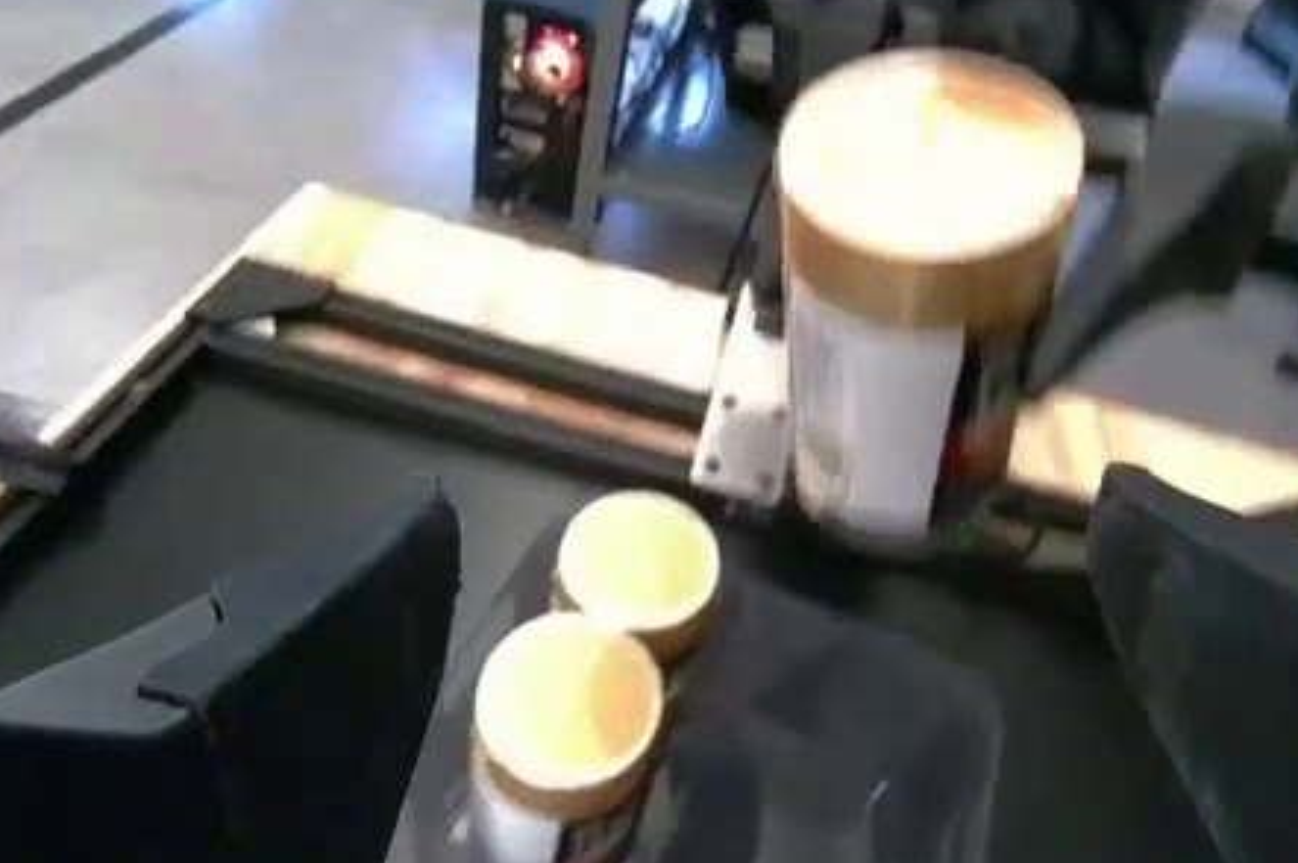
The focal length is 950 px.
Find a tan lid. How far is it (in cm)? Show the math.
Pixel: (929, 151)
Opposite edges: (782, 189), (1076, 189)
Size in pixels = 1076 - 782 = 294 px
Physical size ≈ 5.5 cm
Distance from the camera = focal length · physical size / size in pixels = 950 · 5.5 / 294 = 17.8 cm
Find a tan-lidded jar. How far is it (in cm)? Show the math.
Pixel: (571, 685)
Opposite edges: (474, 744), (653, 744)
Size in pixels = 653 - 474 = 179 px
Physical size ≈ 5.4 cm
Distance from the camera = focal length · physical size / size in pixels = 950 · 5.4 / 179 = 28.7 cm
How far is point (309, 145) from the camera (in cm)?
220.4
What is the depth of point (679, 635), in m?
0.329
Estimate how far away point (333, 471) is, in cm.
49.0
